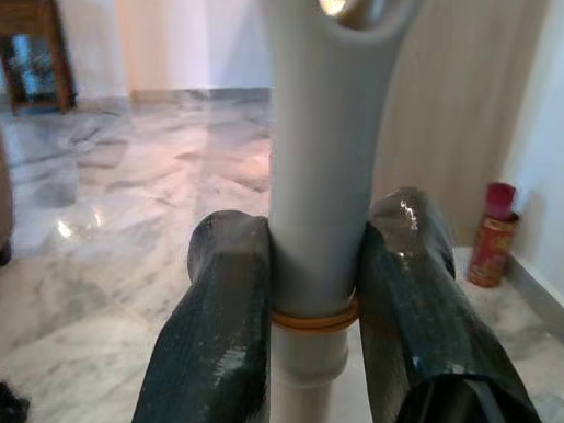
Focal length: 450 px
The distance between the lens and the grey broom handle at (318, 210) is 81 millimeters.
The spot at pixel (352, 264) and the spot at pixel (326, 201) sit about 17 millimeters from each other.
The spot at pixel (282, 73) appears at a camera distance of 70 millimeters.
